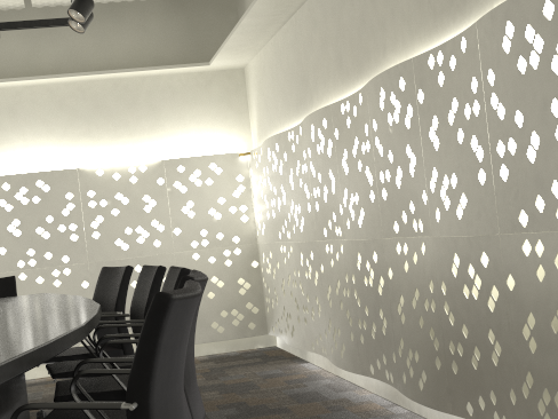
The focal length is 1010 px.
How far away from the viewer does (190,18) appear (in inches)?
287

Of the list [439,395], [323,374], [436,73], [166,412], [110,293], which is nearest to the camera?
[166,412]

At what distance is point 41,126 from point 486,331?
4.55 metres

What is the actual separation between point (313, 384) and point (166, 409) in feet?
11.1

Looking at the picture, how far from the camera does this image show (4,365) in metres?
1.95

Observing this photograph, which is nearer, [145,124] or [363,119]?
[363,119]

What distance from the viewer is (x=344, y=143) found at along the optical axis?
4.71 metres

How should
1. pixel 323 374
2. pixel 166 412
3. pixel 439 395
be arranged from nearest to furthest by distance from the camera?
pixel 166 412
pixel 439 395
pixel 323 374

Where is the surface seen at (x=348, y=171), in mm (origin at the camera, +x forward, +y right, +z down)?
(4685, 319, -176)

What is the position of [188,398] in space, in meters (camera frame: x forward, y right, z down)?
(2.70, -0.24, 0.51)

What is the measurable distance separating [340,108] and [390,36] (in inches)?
27.1

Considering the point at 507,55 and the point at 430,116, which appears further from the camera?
the point at 430,116

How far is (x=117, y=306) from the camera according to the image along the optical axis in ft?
15.5

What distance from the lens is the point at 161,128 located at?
7223mm

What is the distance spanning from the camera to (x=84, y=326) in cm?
271

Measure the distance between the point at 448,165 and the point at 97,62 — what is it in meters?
4.25

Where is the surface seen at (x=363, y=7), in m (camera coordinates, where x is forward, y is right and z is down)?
(4.44, 0.36, -0.88)

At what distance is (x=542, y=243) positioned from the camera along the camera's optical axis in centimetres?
286

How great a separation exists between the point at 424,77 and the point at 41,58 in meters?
4.13

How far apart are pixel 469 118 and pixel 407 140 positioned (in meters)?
0.60

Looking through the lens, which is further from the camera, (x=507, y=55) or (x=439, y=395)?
(x=439, y=395)

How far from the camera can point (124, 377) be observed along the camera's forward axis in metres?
3.59

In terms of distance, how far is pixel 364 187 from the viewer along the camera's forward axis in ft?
14.6
